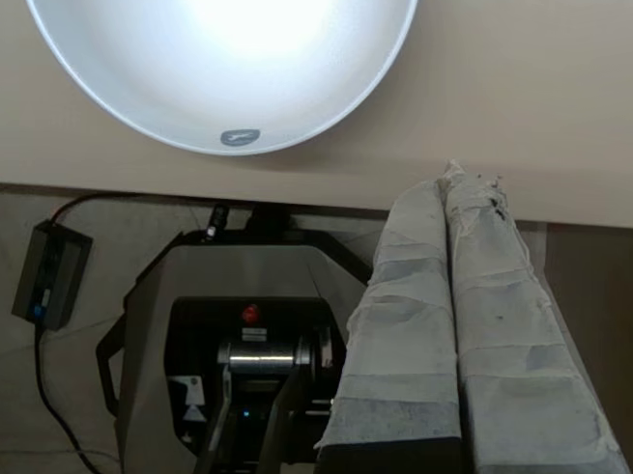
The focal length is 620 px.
### I'd like the distance from the camera to the point at [209, 264]. Tell me briefly.
It's roughly 106.2cm from the lens.

### Depth reading at the point at [14, 4]? Tell me briefly.
Estimated at 24.6cm.

### Of the point at [521, 208] and the point at [24, 310], is the latter farther from the camera?
yes

### I'd like to know which is nearer the camera: the point at [592, 15] or the point at [87, 161]. Tell me briefly.
The closer one is the point at [592, 15].

### How far is the point at [209, 182] from where the picture was taken? Tell me briefly.
Depth: 26.2cm.

### Distance, the point at [24, 310] to the point at [209, 182]? Tell me briefly.
It comes to 125.4cm.

